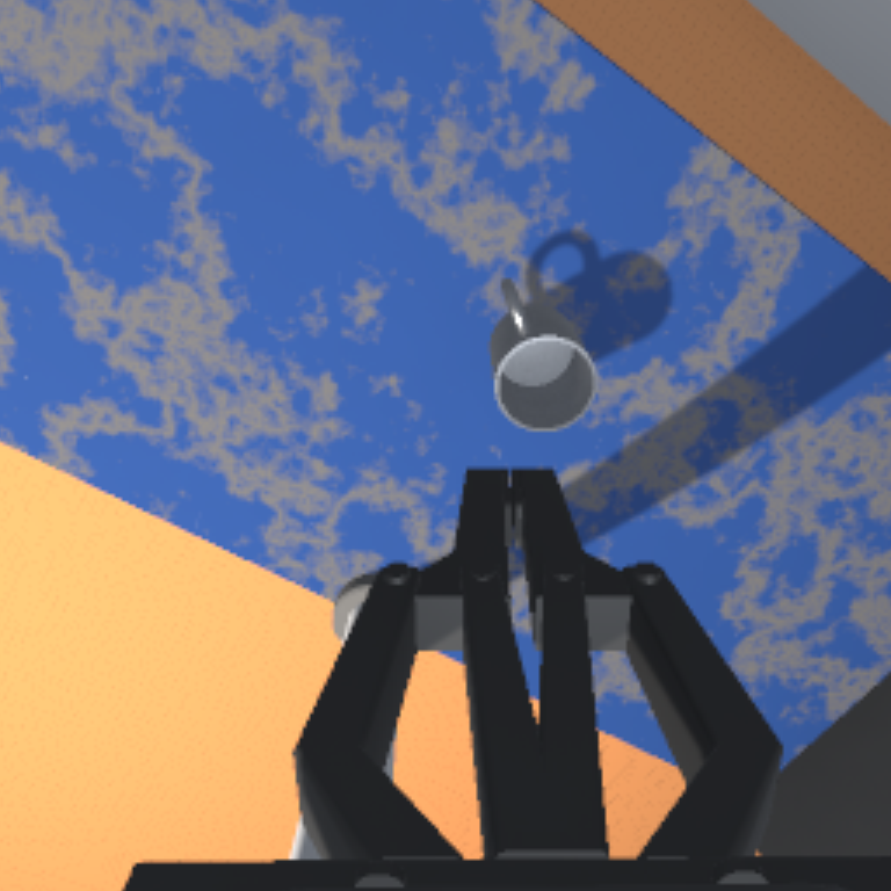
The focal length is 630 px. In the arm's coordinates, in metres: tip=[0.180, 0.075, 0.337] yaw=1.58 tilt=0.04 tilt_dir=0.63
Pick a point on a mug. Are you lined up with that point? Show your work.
Mug: at (541, 367)
Going straight down, the gripper lands at: (476, 247)
Error right in the image ≈ 0.055 m
Error up in the image ≈ -0.101 m
Image right, in the arm's axes = (cos(yaw), sin(yaw)) = (cos(1.58), sin(1.58)) = (-0.009, 1.000)
Image up, in the arm's axes = (-sin(yaw), cos(yaw)) = (-1.000, -0.009)
Move = error right · image right + error up · image up = 0.055 · (-0.009, 1.000) + (-0.101) · (-1.000, -0.009) = (0.101, 0.056) m
New position = tip + move = (0.180, 0.075) + (0.101, 0.056) = (0.281, 0.131) m
Length of the move = √(0.101² + 0.056²) = 0.115 m
Lined up (within 0.02 m)? 0.115 ≥ 0.02, so no
